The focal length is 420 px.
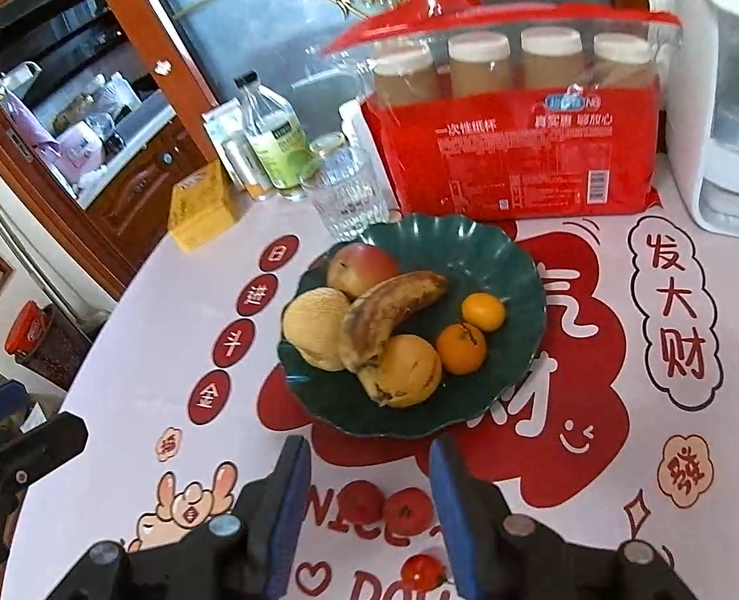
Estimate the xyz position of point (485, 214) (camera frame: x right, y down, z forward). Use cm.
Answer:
(12.0, -9.0, 41.1)

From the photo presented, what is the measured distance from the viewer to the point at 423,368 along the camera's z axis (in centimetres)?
28.4

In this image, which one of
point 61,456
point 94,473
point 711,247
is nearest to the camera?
point 61,456

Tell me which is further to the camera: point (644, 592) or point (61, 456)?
point (61, 456)

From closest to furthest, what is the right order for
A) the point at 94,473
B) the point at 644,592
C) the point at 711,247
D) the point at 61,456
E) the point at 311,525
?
1. the point at 644,592
2. the point at 61,456
3. the point at 311,525
4. the point at 711,247
5. the point at 94,473

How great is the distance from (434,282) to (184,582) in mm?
312

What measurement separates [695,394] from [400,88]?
34.8 centimetres

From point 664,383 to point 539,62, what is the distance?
27.8 cm

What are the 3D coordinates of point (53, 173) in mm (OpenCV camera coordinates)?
(-1019, -442, 1004)

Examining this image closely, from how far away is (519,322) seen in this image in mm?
315

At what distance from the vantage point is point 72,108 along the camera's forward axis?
1.26 meters

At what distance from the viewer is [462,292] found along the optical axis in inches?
14.38

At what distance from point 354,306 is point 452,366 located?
0.283 ft

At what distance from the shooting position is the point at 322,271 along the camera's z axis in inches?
16.60

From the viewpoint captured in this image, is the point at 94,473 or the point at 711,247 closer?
the point at 711,247

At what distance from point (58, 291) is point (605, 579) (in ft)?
5.60

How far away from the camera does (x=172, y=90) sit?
571 millimetres

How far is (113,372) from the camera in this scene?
478mm

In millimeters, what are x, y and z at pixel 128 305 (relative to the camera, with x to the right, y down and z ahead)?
(-377, 1, 567)

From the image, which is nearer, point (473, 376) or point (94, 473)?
point (473, 376)

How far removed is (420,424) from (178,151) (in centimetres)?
160.9

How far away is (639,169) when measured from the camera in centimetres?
32.5

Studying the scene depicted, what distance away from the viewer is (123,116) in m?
1.34
